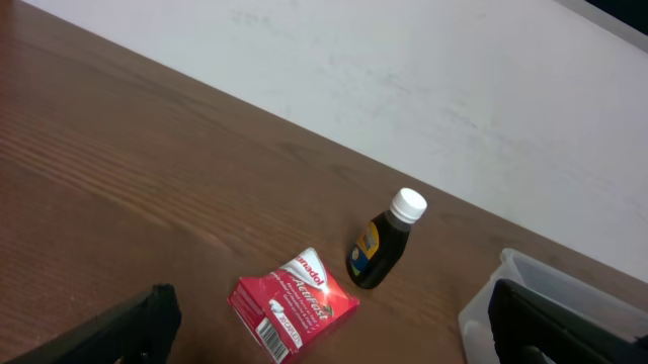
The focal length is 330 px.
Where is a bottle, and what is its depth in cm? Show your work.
Location: (377, 251)
Opposite edges: (368, 225), (403, 250)
Apparent size = sqrt((403 - 368)^2 + (250 - 225)^2) = 43 px
Actual size ≈ 4.1 cm
Depth = focal length * actual size / apparent size = 330 * 4.1 / 43 = 31.5 cm
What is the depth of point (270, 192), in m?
0.415
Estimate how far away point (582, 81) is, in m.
0.527
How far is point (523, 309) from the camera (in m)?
0.079
